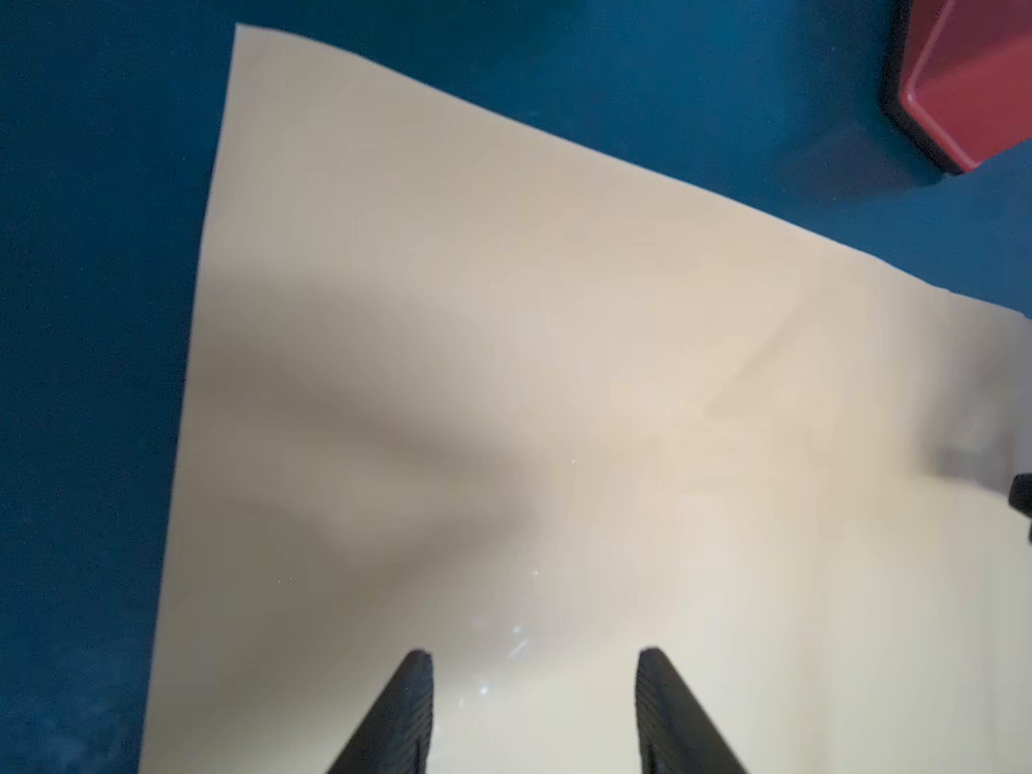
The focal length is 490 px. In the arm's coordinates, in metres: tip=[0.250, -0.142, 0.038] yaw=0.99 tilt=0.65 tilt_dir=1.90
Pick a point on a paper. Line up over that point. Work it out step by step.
Paper: at (576, 420)
Where the gripper would land: (473, 623)
Error right in the picture ≈ 0.030 m
Error up in the picture ≈ 0.049 m
Picture right, in the arm's axes = (cos(yaw), sin(yaw)) = (cos(0.99), sin(0.99)) = (0.549, 0.836)
Picture up, in the arm's axes = (-sin(yaw), cos(yaw)) = (-0.836, 0.549)
Move = error right * picture right + error up * picture up = 0.030 * (0.549, 0.836) + 0.049 * (-0.836, 0.549) = (-0.024, 0.052) m
Goal = tip + move = (0.250, -0.142) + (-0.024, 0.052) = (0.226, -0.090) m
Length of the move = sqrt((-0.024)^2 + 0.052^2) = 0.057 m
Lined up already (within 0.02 m)? 0.057 >= 0.02, so no
